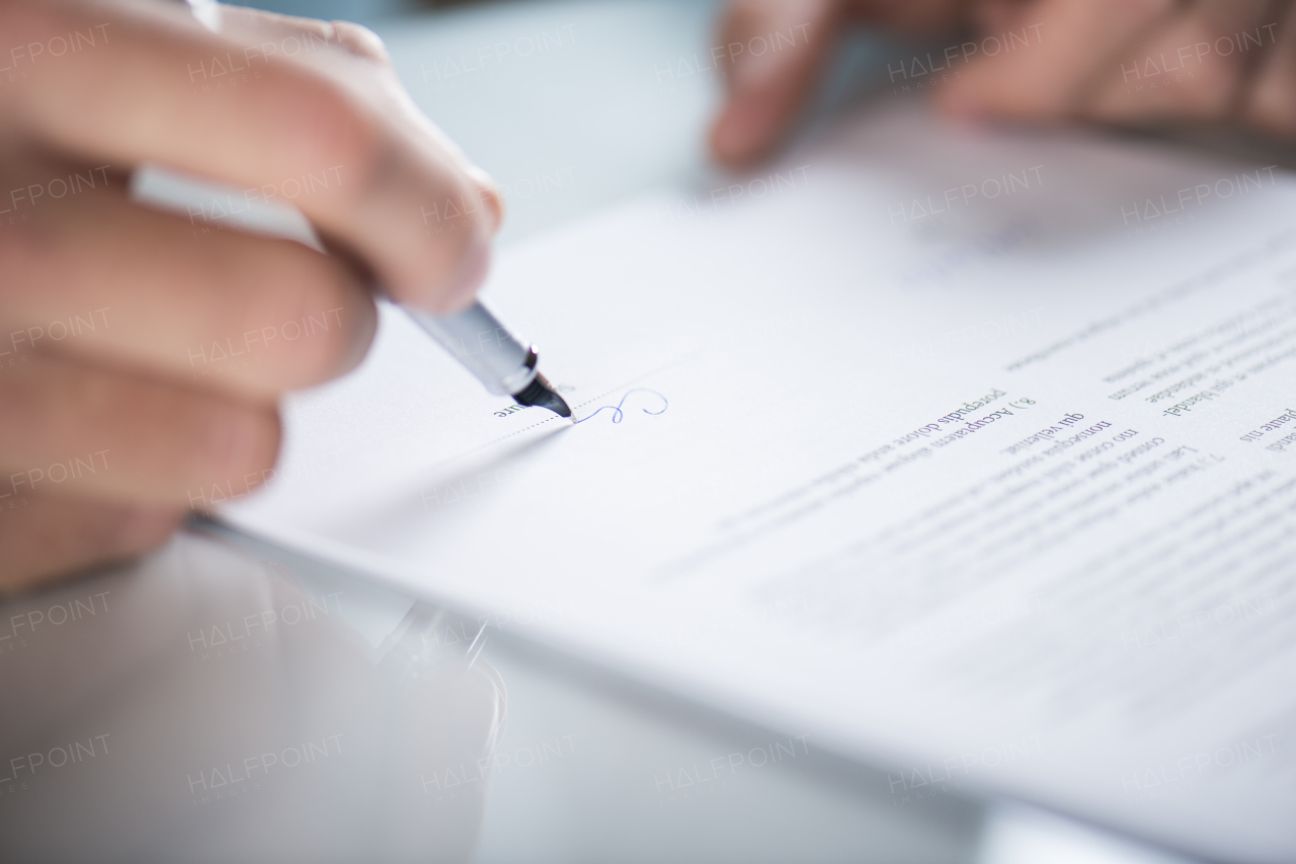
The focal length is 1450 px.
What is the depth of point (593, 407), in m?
0.218
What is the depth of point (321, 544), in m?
0.189
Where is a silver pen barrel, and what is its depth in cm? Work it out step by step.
Position in the image: (491, 355)
Opposite edges: (402, 306), (570, 414)
Size in pixels = √((570 − 402)² + (414 − 306)²) = 200 px
Actual size ≈ 2.8 cm
Depth = focal length × actual size / size in pixels = 1450 × 2.8 / 200 = 20.3 cm
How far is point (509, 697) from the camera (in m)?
0.176
